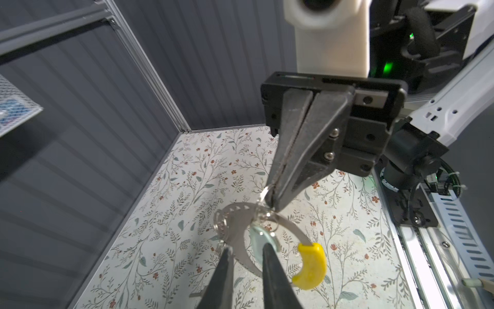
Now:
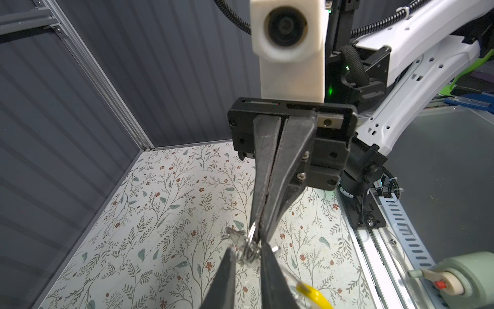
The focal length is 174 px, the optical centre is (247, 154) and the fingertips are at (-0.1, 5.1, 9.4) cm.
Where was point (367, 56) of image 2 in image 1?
[440, 20]
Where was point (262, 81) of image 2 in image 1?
[298, 54]
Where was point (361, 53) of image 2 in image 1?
[433, 17]
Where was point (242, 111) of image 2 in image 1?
[274, 84]
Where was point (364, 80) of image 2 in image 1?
[434, 50]
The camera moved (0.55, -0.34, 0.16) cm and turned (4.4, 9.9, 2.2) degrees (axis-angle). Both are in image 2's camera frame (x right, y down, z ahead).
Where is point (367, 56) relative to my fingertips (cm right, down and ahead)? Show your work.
Same point in image 1: (440, 20)
Lens distortion: small
Corrected for the turn = (440, 20) rotated by (-4.4, -9.9, -2.2) degrees = (372, 52)
Parallax in x = 372 - 367 = 5 px, too small to triangulate
Depth by eye ~ 21.4 cm
Right of the camera ~ 14.8 cm
Down from the camera ~ -11.3 cm
Offset = (right, down, depth) - fingertips = (14.8, -11.3, 21.4) - (-0.1, 5.1, 9.4) = (14.9, -16.4, 12.0) cm
Is that point where the fingertips would close? no
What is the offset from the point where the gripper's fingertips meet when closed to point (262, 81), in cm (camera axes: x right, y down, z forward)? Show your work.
Same point in image 1: (298, 54)
Lens distortion: small
Corrected for the turn = (298, 54) rotated by (-4.4, -9.9, -2.2) degrees = (262, 73)
Parallax in y = 73 - 81 = -8 px, too small to triangulate
Depth by eye ~ 14.3 cm
Right of the camera ~ 1.3 cm
Down from the camera ~ -5.6 cm
Offset = (right, down, depth) - fingertips = (1.3, -5.6, 14.3) - (-0.1, 5.1, 9.4) = (1.4, -10.7, 4.9) cm
Is that point where the fingertips would close? no
